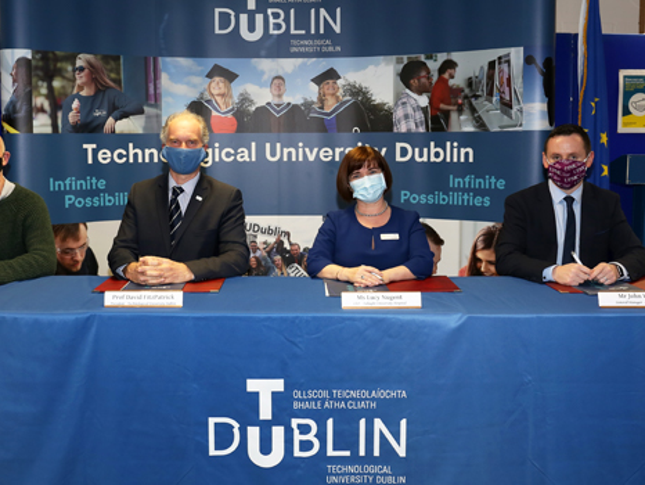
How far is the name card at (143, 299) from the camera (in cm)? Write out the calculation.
Edges: (104, 299), (183, 299)
Physical size ~ 21.9 cm
Size in pixels = 183 - 104 = 79 px
Focal length ~ 570 px
Depth = focal length * physical size / size in pixels = 570 * 21.9 / 79 = 158.0 cm
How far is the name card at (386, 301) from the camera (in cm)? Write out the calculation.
Edges: (341, 300), (421, 300)
Physical size ~ 22.0 cm
Size in pixels = 421 - 341 = 80 px
Depth = focal length * physical size / size in pixels = 570 * 22.0 / 80 = 156.8 cm
